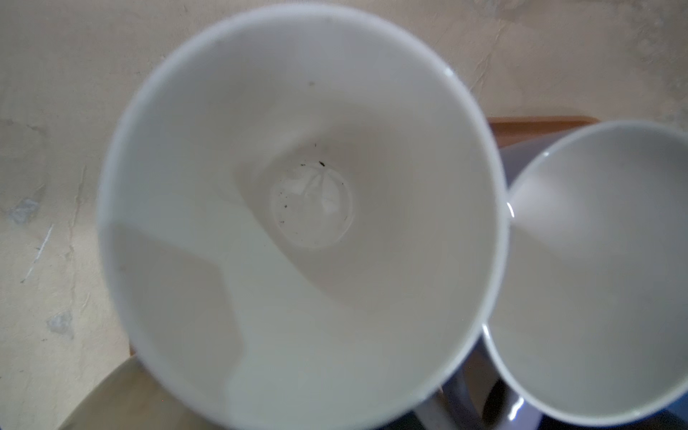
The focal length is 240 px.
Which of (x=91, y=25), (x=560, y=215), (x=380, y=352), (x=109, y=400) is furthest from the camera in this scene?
(x=91, y=25)

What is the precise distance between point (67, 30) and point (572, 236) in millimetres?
289

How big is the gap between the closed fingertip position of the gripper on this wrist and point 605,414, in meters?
0.090

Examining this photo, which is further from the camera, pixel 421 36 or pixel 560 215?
pixel 421 36

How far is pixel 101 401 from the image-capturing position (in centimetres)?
8.7

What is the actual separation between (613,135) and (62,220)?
0.858 ft

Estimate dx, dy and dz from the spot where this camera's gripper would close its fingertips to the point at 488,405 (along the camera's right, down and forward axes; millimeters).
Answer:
(66, 25, 4)

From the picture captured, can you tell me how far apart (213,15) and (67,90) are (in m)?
0.096

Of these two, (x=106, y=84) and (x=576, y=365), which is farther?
(x=106, y=84)

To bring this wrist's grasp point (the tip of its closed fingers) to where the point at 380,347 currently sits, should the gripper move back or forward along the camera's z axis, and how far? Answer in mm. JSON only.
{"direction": "back", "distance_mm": 30}

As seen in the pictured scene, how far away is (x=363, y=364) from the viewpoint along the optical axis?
60mm

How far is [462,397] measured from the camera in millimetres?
111

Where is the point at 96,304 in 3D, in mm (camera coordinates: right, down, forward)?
(-148, 57, 152)

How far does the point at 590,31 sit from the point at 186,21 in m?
0.256

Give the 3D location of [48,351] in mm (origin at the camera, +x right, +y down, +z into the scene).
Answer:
(-179, 86, 153)

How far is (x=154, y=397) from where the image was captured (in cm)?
8.4

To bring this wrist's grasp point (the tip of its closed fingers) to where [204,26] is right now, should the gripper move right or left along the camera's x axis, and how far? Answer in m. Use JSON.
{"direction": "left", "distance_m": 0.075}

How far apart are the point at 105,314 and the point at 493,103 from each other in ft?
0.921

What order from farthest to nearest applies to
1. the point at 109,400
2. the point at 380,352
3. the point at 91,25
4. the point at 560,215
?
the point at 91,25 > the point at 560,215 > the point at 109,400 > the point at 380,352

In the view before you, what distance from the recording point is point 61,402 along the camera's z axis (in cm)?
15.5

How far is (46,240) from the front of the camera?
14.8 centimetres

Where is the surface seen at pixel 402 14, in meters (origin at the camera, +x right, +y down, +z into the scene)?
(0.045, -0.112, 0.150)

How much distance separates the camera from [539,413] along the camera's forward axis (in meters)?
0.087

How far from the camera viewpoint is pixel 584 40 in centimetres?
15.7

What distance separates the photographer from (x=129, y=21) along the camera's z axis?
0.466 feet

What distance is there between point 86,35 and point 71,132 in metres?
0.054
